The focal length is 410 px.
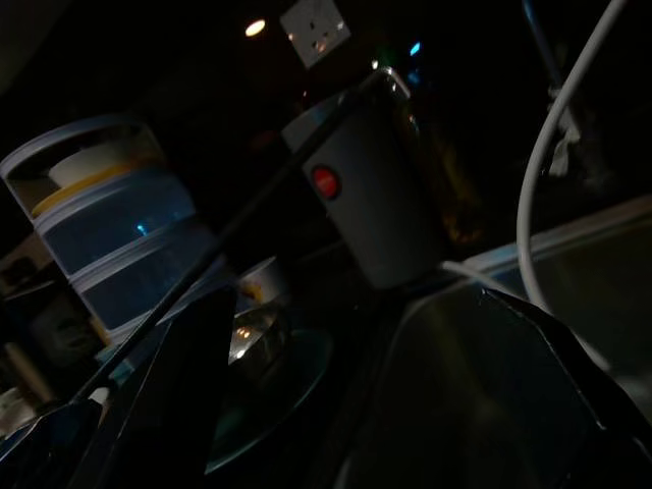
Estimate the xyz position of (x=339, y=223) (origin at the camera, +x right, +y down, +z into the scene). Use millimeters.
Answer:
(19, -17, 529)

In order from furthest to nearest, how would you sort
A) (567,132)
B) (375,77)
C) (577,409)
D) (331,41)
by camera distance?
(331,41) → (567,132) → (375,77) → (577,409)

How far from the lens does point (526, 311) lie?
0.092 meters

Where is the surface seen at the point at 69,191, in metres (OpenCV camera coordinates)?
(-0.380, -0.068, 0.610)

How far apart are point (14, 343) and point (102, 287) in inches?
12.37

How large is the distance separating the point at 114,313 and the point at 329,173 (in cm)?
41.7

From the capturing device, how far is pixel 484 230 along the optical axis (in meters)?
0.537

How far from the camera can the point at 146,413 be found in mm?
63

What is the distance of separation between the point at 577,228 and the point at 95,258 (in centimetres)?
65.9

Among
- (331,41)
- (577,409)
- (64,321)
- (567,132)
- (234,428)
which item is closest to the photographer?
(577,409)

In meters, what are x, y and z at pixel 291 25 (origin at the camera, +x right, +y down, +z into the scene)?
(-0.048, -0.311, 0.605)

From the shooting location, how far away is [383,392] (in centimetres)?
39.5

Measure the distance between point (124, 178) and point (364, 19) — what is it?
42.6cm

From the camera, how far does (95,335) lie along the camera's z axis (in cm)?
85.6

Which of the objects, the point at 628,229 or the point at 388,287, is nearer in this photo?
the point at 628,229

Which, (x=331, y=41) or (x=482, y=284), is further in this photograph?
(x=331, y=41)

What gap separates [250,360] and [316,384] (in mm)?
60

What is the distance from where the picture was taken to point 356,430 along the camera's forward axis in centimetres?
34.2

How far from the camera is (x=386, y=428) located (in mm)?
364

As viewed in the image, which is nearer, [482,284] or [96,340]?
[482,284]

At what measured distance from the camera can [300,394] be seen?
0.339 meters

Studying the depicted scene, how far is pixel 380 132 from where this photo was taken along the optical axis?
0.491 metres

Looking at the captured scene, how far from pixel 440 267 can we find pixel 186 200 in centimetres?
44.6
